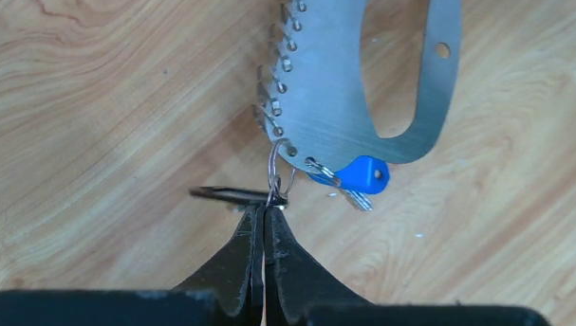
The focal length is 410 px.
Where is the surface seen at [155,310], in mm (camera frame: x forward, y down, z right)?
(32, 12, -11)

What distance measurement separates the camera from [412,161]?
21.5cm

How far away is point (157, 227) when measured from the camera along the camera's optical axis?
0.199 meters

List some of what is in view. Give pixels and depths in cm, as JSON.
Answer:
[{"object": "blue key", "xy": [361, 174], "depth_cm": 20.0}, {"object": "thin black key", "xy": [223, 193], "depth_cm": 20.2}]

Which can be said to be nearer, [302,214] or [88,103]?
[88,103]

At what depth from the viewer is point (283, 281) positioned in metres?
0.082

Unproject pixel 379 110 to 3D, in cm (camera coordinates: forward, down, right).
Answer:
(21.7, -2.7, 4.7)

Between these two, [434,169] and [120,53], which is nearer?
[120,53]

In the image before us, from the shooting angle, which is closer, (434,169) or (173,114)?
(173,114)

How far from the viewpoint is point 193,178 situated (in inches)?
7.91

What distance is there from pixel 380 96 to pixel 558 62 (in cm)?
10.7

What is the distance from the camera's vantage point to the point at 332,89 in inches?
7.69

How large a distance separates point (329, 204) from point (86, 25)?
14.7 cm

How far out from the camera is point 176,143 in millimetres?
198

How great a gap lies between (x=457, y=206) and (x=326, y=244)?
0.250 feet

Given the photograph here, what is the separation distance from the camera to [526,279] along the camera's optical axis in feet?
0.787

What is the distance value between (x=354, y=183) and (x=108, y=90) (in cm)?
12.6

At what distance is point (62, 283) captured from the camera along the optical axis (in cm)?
19.2
